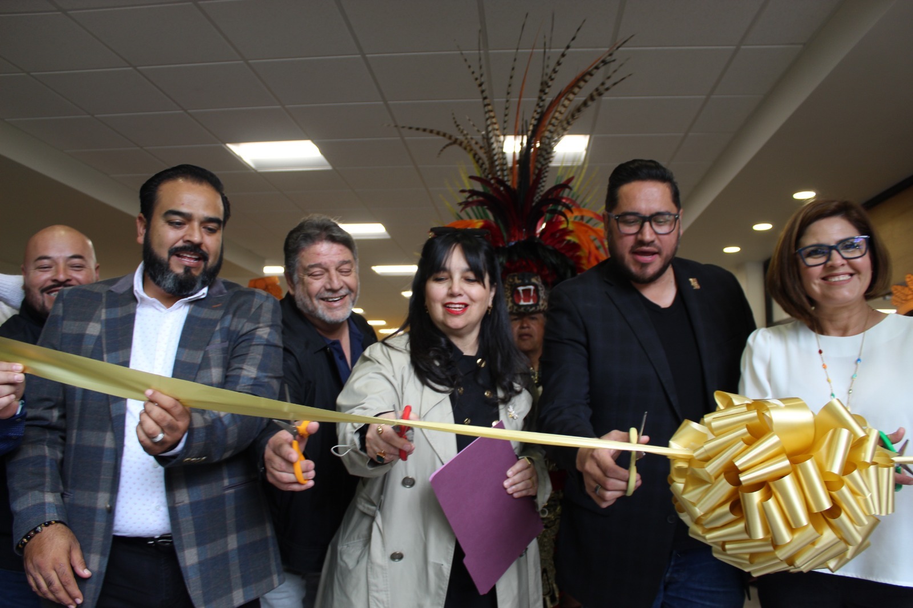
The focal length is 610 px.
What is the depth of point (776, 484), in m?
0.87
